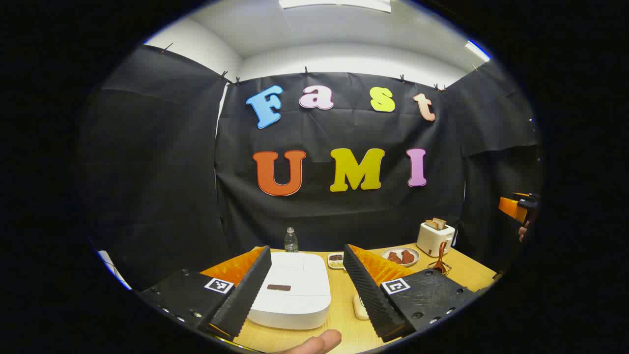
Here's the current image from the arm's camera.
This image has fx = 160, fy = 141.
measured depth of the white rice cooker @ (x=291, y=290) ... 24.9 cm
measured depth of the spot at pixel (x=271, y=146) ... 94.3 cm
measured depth of the spot at pixel (x=370, y=87) ... 92.6 cm
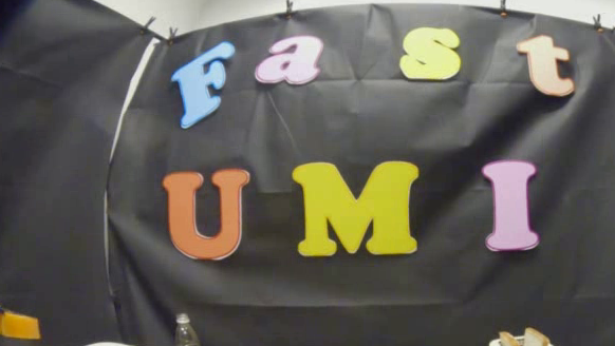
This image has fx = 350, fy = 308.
measured depth of the spot at pixel (x=555, y=77) ... 90.7 cm
measured depth of the spot at pixel (x=333, y=103) ... 105.4 cm
measured depth of the spot at pixel (x=321, y=304) ... 94.8 cm
